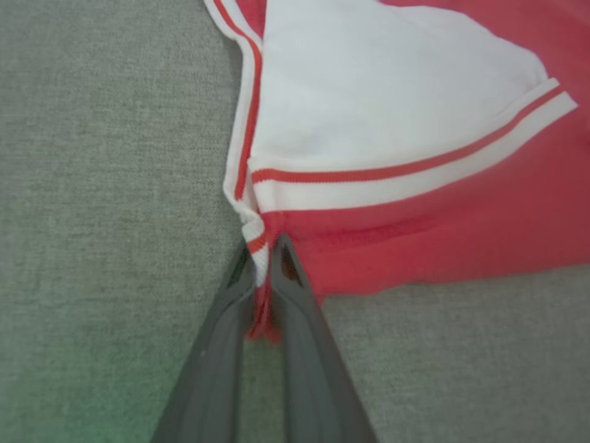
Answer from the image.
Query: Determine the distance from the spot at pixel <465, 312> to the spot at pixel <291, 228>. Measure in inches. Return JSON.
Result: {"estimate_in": 3.0}
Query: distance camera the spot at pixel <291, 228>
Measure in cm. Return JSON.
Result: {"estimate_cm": 10.4}
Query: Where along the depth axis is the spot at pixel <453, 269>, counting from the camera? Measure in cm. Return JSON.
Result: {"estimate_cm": 12.1}
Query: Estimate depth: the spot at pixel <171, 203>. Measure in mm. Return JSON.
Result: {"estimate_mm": 100}
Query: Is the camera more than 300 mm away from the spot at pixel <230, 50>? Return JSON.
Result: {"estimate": false}
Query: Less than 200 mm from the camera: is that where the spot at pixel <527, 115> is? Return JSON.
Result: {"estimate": true}
